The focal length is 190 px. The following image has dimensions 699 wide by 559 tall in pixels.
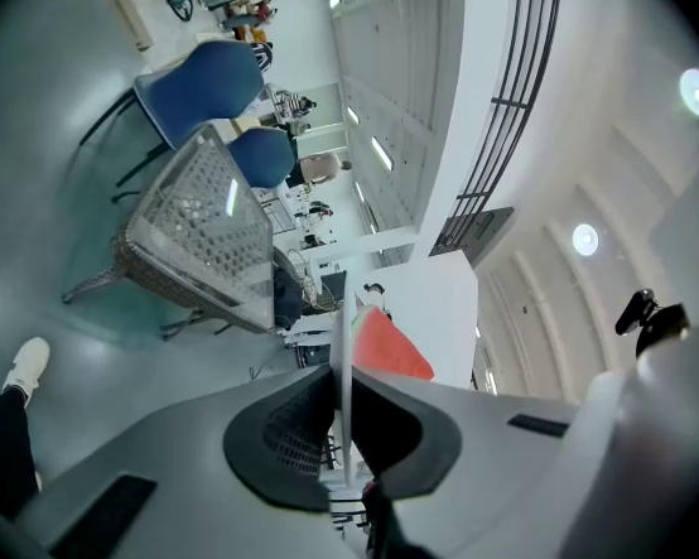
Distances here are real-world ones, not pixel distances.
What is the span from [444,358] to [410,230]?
2.50 metres

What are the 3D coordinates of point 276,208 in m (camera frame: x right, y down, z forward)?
(-0.892, -0.882, 2.168)

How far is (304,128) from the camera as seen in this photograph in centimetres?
572.5

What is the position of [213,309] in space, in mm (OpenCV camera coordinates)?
(-382, 89, 460)

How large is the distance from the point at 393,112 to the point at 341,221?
15.073ft

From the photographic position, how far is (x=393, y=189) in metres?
4.46

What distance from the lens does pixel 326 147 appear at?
21.471 ft

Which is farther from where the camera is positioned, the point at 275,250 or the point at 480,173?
the point at 480,173

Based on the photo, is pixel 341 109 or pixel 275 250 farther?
pixel 341 109

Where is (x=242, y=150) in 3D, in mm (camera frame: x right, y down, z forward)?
(-692, -859, 997)

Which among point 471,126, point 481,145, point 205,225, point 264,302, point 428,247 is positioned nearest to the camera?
point 205,225

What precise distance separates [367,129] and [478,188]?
3793 mm

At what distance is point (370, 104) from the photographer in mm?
3746

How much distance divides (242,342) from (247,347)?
0.09 m

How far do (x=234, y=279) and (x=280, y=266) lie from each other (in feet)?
2.16

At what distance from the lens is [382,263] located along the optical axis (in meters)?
6.44

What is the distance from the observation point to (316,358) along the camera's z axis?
2.78 m

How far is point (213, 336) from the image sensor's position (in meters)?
1.15

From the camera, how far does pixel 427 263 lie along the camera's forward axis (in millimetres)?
4136

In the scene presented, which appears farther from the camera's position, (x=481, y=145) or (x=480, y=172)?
(x=480, y=172)

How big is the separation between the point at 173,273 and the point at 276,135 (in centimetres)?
120.3

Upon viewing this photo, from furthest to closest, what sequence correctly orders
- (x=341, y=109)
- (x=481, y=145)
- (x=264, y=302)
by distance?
(x=341, y=109) > (x=481, y=145) > (x=264, y=302)

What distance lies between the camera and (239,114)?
73.1 centimetres
